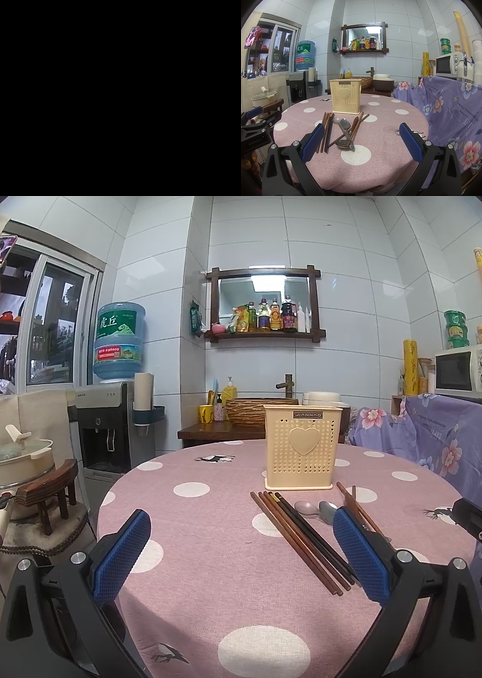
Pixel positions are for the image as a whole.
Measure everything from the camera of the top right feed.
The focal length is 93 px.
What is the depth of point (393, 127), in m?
0.307
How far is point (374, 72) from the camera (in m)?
1.382
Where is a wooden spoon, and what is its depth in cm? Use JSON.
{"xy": [355, 123], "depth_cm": 31.2}
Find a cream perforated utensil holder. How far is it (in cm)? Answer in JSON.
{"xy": [345, 97], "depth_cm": 40.3}
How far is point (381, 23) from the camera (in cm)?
111.5
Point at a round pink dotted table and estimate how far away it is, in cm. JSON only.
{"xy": [384, 158], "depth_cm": 17.3}
